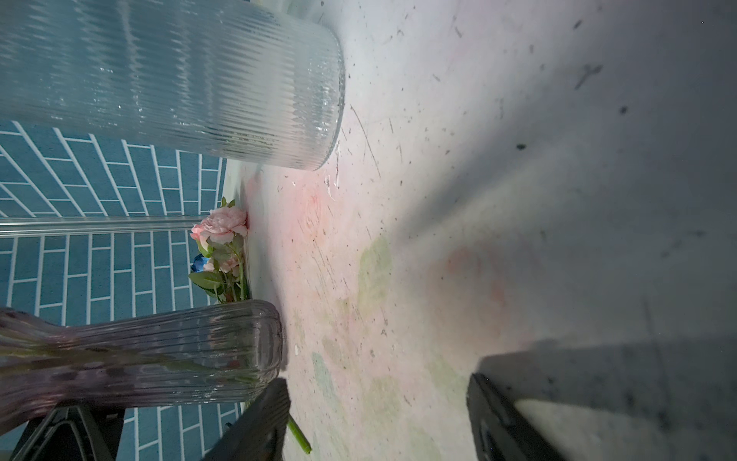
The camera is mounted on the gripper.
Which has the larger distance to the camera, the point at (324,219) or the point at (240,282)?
point at (240,282)
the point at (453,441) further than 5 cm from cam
Yes
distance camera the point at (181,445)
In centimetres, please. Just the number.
63.9
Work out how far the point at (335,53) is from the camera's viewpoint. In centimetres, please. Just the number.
15.8
